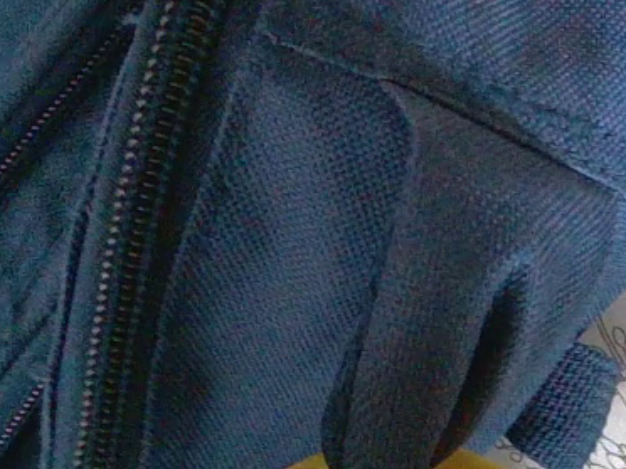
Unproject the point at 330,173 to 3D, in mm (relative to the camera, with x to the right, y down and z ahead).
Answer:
(3, -8, 91)

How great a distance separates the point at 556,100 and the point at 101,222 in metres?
0.061

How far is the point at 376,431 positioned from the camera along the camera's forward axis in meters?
0.075

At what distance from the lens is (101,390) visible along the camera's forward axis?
0.316 feet

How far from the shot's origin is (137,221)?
0.089 m

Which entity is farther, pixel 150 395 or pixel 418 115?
pixel 150 395

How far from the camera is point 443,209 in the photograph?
75 mm

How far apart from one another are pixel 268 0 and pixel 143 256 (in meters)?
0.038

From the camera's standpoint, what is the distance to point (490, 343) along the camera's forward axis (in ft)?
0.259

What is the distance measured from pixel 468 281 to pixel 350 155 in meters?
0.026

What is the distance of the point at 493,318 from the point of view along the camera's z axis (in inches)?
3.08

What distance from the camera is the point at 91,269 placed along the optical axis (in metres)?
0.089

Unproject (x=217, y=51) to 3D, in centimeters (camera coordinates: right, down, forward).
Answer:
(-1.2, -2.4, 8.7)

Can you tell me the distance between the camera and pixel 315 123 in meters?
0.090

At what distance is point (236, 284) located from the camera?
0.322ft

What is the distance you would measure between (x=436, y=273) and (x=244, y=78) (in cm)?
3.7

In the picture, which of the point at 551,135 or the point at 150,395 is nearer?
the point at 551,135

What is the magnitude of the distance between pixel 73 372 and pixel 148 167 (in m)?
0.031

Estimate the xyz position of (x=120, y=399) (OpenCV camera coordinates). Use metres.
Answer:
(-0.028, 0.024, 0.099)
